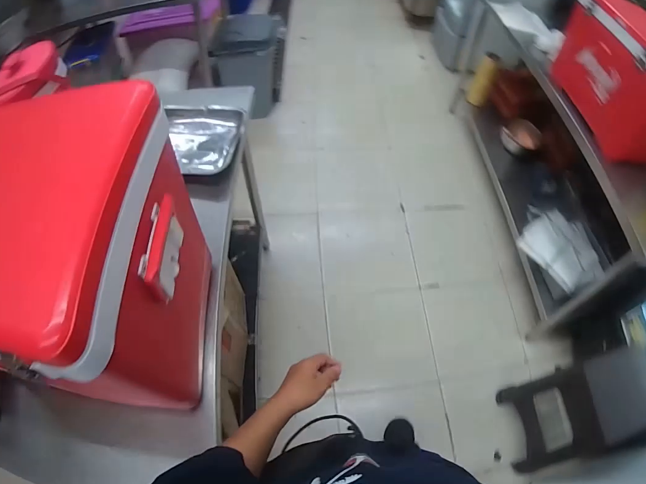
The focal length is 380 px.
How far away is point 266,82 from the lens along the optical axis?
188.8 cm

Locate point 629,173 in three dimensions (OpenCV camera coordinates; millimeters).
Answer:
(930, -209, 871)

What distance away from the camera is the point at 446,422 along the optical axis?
1.248 meters

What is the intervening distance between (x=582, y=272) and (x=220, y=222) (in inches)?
48.46

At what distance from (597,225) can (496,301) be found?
54.6cm

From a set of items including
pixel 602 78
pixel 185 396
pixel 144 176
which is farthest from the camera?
pixel 602 78

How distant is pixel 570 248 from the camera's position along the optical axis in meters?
1.228

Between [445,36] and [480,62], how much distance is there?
2.056ft

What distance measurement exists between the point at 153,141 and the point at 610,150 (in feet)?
3.773

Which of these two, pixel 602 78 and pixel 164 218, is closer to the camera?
pixel 164 218

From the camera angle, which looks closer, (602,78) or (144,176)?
(144,176)

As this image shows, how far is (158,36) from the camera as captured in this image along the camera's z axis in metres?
2.066

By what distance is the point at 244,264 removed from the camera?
136.3cm

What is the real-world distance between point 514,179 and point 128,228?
5.514 feet

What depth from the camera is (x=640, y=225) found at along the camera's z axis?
2.528ft

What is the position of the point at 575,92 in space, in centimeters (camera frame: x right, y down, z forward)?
(80.2, -49.0, 96.0)

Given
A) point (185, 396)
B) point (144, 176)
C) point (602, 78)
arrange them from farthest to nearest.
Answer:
point (602, 78) > point (185, 396) > point (144, 176)

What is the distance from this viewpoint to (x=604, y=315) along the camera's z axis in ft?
3.525

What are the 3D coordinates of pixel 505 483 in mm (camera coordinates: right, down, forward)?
(649, 956, 1122)

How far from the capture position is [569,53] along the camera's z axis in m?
0.966

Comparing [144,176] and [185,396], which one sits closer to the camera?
[144,176]

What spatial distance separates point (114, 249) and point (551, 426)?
50.21 inches

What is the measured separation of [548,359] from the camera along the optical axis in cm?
134.5
